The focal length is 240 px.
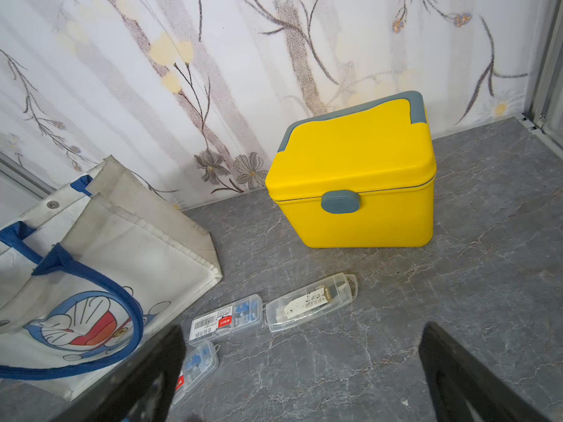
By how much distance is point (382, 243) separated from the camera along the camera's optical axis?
13.50 inches

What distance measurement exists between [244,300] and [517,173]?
0.459 metres

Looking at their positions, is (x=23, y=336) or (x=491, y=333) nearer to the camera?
(x=491, y=333)

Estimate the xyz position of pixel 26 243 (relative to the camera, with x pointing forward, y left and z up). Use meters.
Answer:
(0.439, 0.434, -0.051)

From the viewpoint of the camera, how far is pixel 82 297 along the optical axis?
327mm

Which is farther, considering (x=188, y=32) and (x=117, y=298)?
(x=188, y=32)

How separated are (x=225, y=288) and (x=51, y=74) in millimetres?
554

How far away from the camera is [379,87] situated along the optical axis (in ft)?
1.393

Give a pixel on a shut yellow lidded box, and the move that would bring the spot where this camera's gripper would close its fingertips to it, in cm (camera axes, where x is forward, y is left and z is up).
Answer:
(353, 174), offset (16.9, -7.5, 8.7)

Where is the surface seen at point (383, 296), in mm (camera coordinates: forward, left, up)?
(315, -139, -107)

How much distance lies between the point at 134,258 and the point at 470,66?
61.2cm

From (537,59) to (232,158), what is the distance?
0.594 m

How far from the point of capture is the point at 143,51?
0.462m

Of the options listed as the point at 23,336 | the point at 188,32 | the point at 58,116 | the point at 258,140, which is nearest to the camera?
the point at 23,336

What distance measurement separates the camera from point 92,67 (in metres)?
0.500

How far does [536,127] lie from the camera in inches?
14.86

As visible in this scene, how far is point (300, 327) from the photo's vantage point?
34.4 cm

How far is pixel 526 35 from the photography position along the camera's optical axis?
1.103ft
